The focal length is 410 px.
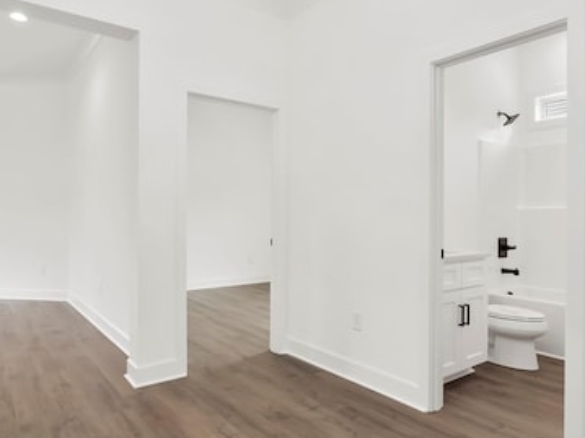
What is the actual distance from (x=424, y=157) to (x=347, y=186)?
0.70 meters

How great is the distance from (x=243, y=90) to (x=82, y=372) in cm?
256

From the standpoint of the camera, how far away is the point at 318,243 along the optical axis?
3383 mm

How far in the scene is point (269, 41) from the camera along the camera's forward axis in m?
3.63

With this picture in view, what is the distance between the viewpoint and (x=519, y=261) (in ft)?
14.4

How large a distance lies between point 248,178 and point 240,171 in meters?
0.19

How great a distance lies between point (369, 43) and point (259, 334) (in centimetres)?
290

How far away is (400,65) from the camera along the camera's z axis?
2729mm

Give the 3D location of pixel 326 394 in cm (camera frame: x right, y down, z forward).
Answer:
(23, 119, 280)

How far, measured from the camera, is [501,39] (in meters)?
2.19

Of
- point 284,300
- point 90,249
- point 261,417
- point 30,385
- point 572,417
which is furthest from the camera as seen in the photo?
point 90,249

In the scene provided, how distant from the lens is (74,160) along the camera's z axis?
17.9ft

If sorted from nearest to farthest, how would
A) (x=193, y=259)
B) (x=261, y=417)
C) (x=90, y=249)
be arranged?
(x=261, y=417), (x=90, y=249), (x=193, y=259)

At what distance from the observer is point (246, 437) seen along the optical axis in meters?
2.26

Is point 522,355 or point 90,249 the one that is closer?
point 522,355

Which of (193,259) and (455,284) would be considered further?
(193,259)

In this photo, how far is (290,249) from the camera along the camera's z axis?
368cm

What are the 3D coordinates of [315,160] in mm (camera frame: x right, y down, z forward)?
(188, -487, 3417)

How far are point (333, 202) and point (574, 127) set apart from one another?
1.69 metres

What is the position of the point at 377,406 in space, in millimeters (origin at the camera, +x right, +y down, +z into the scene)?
(540, 1193, 2634)

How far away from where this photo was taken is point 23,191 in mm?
5792

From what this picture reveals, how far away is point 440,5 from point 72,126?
490cm

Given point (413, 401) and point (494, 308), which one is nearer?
point (413, 401)
